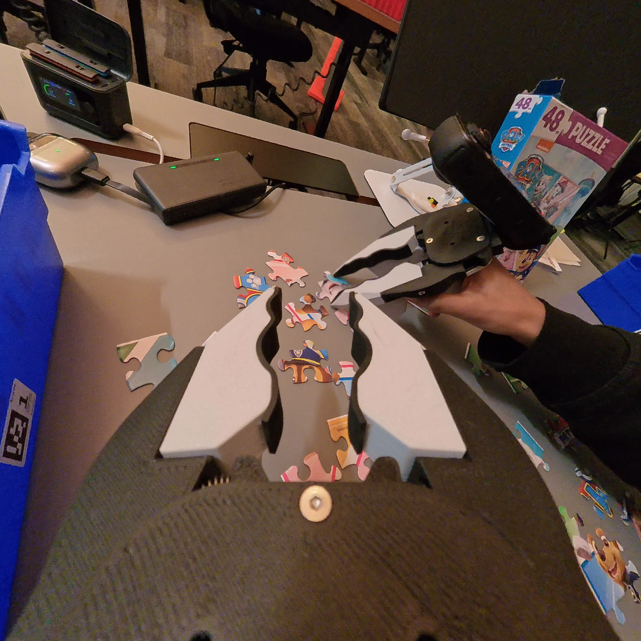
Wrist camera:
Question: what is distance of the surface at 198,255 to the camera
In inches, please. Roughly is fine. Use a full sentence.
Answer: Seen from the camera, the surface at 198,255 lies at a depth of 11 in.

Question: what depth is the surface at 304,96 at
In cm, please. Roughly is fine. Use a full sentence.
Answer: Looking through the camera, the surface at 304,96 is about 239 cm away.

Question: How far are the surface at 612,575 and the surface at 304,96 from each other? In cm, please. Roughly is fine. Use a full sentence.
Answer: The direct distance between the surface at 612,575 and the surface at 304,96 works out to 311 cm.

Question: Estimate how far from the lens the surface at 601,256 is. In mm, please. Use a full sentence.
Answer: The surface at 601,256 appears at a camera distance of 3032 mm.

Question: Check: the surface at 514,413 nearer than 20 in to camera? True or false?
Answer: true

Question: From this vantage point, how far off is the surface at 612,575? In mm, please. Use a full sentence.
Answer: The surface at 612,575 appears at a camera distance of 255 mm.

